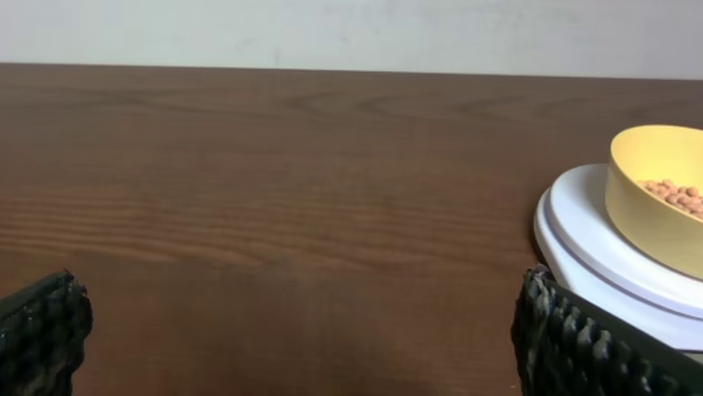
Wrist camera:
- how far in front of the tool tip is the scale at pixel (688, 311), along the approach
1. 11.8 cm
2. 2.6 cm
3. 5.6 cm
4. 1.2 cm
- 1. 11.8 cm
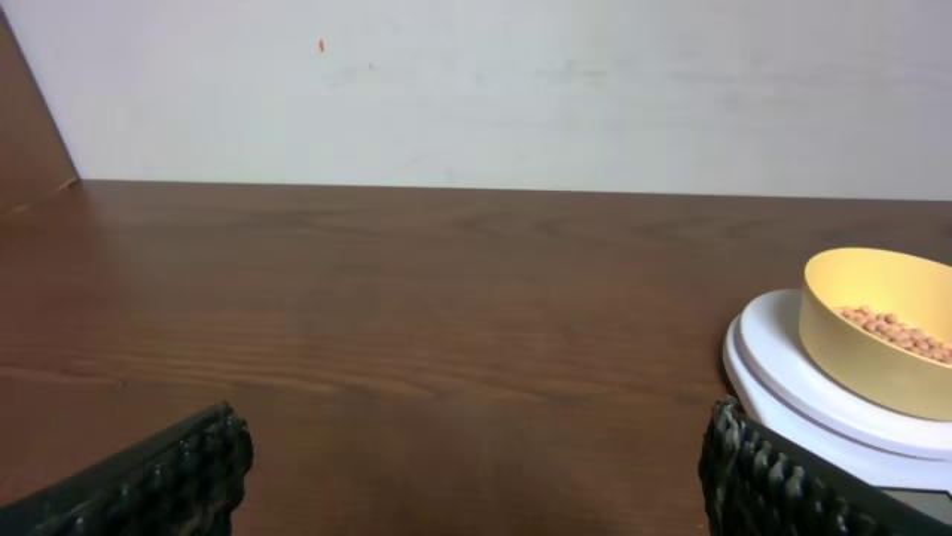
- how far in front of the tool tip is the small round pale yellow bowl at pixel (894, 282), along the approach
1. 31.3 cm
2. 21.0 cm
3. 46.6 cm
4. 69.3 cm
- 2. 21.0 cm
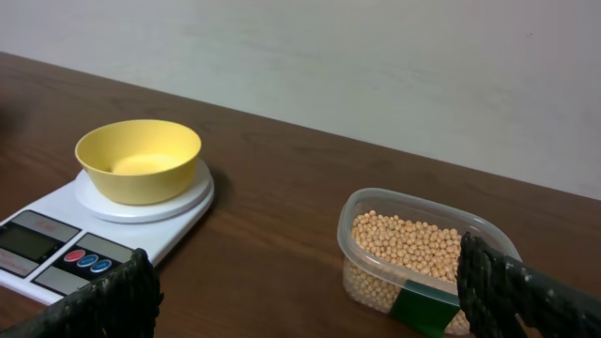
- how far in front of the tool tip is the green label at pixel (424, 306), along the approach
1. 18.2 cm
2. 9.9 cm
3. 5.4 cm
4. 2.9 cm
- 2. 9.9 cm
